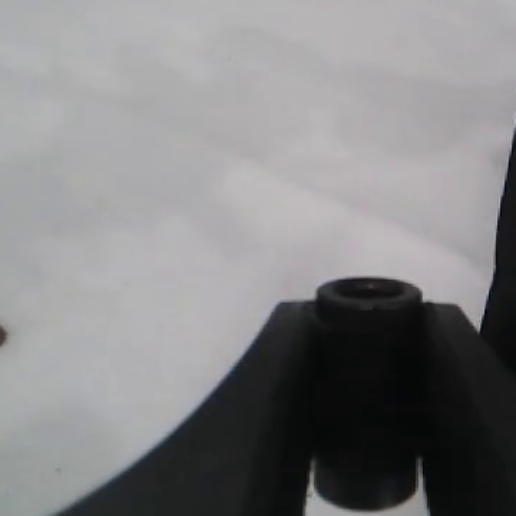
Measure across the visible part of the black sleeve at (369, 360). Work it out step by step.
True span ≈ 3.5 cm
Opposite edges: (369, 277), (369, 510)
Apparent span = 510 - 277 = 233 px
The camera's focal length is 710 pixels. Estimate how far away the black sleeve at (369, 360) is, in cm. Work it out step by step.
Distance = focal length * true span / apparent span = 710 * 3.5 / 233 = 10.7 cm
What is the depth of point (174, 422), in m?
0.321
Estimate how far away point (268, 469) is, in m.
0.071
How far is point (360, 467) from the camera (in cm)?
10.4
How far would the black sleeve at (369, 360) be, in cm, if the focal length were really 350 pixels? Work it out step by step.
Distance = focal length * true span / apparent span = 350 * 3.5 / 233 = 5.3 cm
